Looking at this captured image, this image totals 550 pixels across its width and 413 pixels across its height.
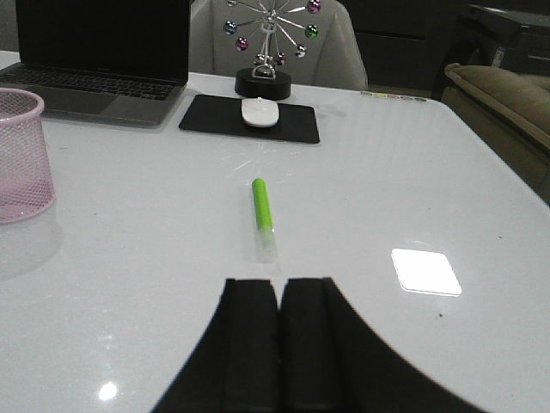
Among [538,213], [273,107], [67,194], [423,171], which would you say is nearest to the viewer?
[67,194]

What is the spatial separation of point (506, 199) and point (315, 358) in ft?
1.746

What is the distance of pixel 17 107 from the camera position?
41.0cm

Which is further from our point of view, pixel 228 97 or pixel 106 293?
pixel 228 97

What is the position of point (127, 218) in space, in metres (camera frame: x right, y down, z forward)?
(-0.142, 0.022, 0.416)

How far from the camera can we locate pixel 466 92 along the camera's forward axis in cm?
148.4

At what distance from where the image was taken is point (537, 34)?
5.147ft

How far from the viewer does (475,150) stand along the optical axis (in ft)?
2.178

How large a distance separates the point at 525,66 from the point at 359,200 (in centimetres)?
149.5

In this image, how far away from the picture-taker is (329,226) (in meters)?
0.442

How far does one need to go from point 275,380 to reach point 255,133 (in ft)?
1.827

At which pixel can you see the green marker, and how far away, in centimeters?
[262, 211], 43.0 centimeters

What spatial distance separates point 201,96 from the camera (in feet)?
2.422

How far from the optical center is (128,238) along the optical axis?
39.0 cm

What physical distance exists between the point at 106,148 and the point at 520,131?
1.092 m

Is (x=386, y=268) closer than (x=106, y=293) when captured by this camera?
No

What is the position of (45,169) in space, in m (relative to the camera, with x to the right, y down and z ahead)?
(-0.215, -0.026, 0.405)

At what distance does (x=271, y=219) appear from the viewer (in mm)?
423
